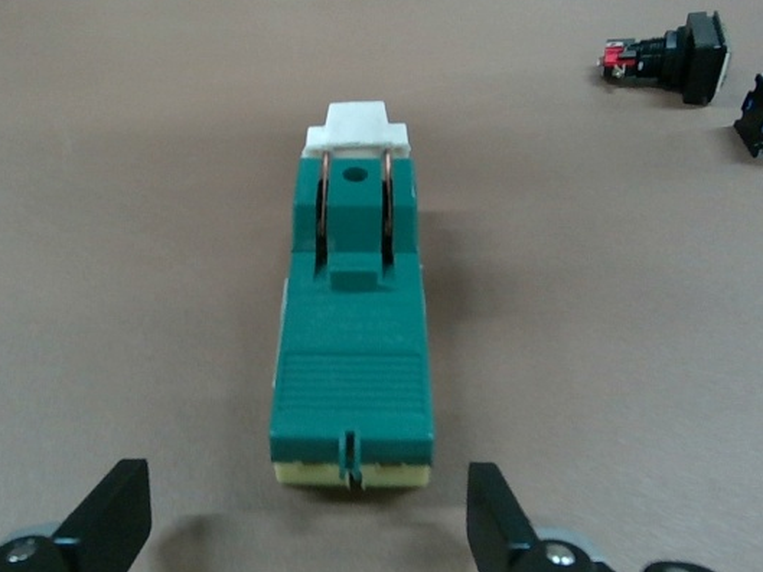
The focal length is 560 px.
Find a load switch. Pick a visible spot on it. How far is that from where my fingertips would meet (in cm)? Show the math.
Where the fingertips would meet: at (308, 495), depth ≈ 16.4 cm
Load switch: at (352, 337), depth ≈ 16.4 cm
Ahead = object depth - fingertip depth = 16.4 - 16.4 = 0.0 cm
Right of the fingertips ≈ 1.3 cm
Down from the fingertips ≈ -4.7 cm
Distance = sqrt(ahead^2 + right^2 + down^2) = sqrt(0.0^2 + 1.3^2 + (-4.7)^2) = 4.9 cm
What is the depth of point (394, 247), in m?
0.19
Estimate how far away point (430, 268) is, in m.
0.23
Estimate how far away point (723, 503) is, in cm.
15.8
